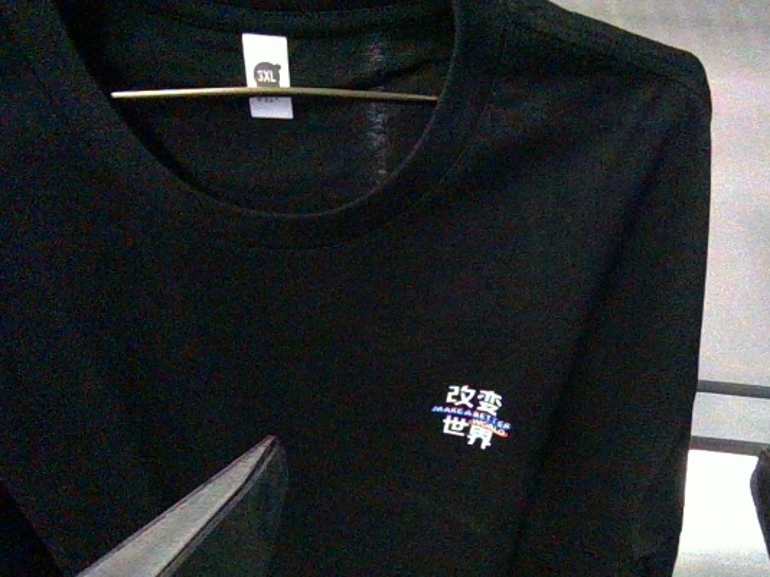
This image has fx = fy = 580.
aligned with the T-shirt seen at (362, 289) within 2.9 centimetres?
no
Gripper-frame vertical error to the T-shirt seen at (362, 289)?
3.8 centimetres down
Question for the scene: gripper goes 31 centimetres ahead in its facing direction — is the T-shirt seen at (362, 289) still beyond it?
no
